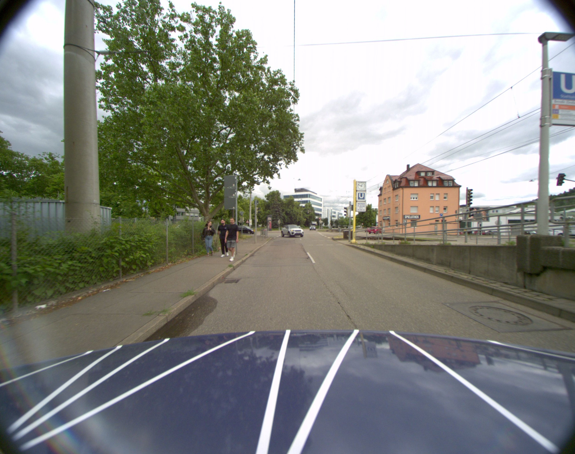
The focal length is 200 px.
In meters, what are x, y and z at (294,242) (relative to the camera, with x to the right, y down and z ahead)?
(0.53, 1.14, 17.03)

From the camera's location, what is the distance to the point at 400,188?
168 feet

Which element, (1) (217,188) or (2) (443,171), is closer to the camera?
(1) (217,188)

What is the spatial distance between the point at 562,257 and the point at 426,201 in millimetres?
55913

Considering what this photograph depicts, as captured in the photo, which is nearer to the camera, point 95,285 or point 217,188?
point 95,285

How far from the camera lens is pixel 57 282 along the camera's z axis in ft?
12.0

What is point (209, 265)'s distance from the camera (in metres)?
7.98

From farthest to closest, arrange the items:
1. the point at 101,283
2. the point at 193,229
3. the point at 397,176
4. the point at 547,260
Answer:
the point at 397,176 > the point at 193,229 > the point at 101,283 > the point at 547,260

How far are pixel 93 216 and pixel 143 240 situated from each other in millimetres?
1250

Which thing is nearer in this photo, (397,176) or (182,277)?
(182,277)

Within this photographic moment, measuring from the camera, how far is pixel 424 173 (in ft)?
169

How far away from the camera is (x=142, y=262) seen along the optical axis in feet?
18.2

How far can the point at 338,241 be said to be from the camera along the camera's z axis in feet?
56.2

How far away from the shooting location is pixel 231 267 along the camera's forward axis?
770 centimetres

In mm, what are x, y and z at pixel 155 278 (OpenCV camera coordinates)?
(-3908, 1453, 5933)

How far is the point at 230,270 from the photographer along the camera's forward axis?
23.5 feet

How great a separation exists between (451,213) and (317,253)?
55158mm

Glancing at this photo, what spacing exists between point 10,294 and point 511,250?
8.89m

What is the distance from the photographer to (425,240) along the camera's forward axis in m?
19.8

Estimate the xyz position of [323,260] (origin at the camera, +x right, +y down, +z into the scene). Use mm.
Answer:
(1521, 1376, 8912)

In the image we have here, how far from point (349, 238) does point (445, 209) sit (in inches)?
1886

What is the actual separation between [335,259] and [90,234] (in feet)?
26.7

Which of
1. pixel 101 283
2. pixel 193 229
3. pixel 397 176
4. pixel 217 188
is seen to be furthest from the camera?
pixel 397 176
